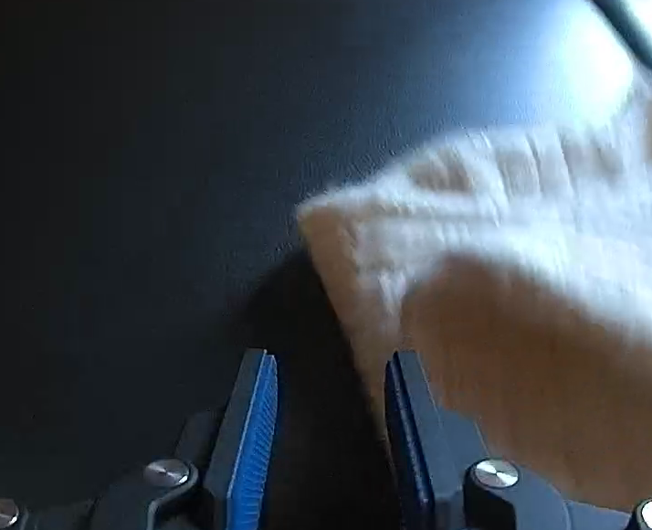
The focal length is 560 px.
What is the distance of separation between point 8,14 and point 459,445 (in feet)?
1.057

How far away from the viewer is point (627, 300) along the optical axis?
0.147 m

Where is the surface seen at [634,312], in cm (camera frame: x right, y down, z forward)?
(8.7, 1.5, 14.3)

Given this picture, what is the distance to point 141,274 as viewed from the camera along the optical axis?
7.47 inches

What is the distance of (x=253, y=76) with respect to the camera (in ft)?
0.828

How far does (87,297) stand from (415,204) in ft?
0.373

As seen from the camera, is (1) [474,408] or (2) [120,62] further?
(2) [120,62]

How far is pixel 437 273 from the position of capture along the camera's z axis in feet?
0.504

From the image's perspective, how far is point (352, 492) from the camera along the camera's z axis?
159 mm

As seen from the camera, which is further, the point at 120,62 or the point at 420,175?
the point at 120,62

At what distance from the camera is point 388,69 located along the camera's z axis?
0.874ft

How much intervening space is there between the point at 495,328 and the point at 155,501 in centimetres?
10.5

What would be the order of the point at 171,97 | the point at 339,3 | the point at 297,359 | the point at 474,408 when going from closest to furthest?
1. the point at 474,408
2. the point at 297,359
3. the point at 171,97
4. the point at 339,3

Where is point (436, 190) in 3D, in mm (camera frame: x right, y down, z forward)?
(37, -24, 184)

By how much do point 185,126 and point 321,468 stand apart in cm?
14.9

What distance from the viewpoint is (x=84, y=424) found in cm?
15.9

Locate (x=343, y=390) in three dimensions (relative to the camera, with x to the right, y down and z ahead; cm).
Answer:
(0.6, 4.0, 17.6)

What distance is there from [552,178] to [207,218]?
0.128 m

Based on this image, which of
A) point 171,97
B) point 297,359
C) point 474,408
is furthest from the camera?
point 171,97

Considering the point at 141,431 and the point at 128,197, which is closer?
the point at 141,431

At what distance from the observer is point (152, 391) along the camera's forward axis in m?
0.168

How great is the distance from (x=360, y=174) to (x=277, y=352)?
84 millimetres

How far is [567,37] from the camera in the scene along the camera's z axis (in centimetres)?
31.0
